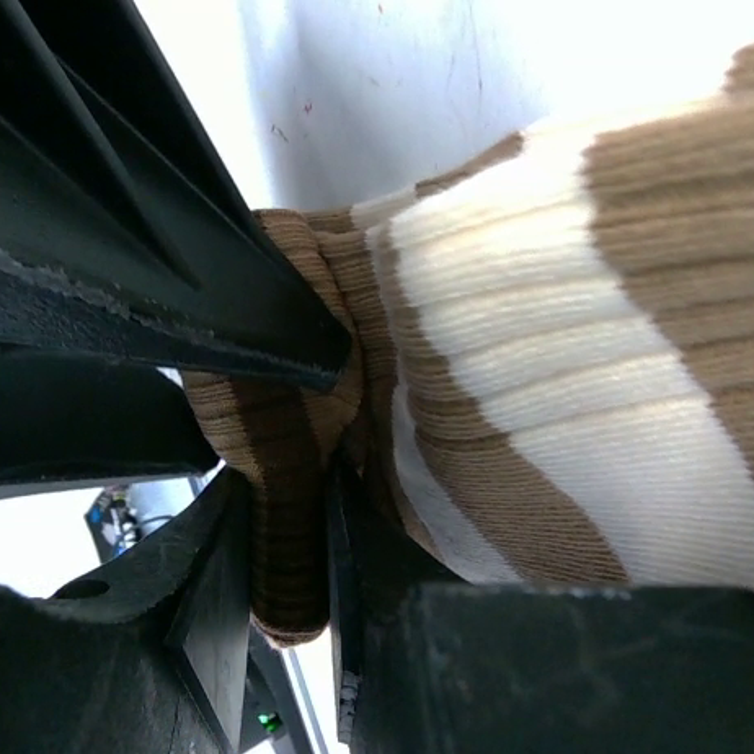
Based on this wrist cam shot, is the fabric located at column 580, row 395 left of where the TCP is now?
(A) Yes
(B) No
B
